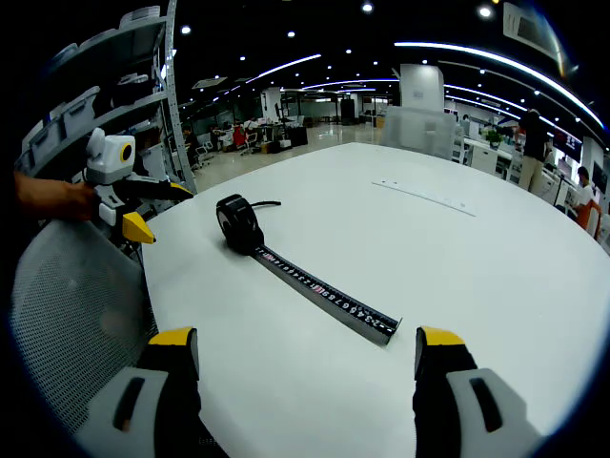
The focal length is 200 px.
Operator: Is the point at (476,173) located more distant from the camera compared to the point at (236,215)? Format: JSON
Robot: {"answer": true}
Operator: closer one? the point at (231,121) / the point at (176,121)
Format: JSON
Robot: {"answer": "point at (176,121)"}
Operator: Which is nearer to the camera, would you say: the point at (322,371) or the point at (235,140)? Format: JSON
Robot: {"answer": "point at (322,371)"}
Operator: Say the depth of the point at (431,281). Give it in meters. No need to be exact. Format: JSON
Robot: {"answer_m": 0.23}
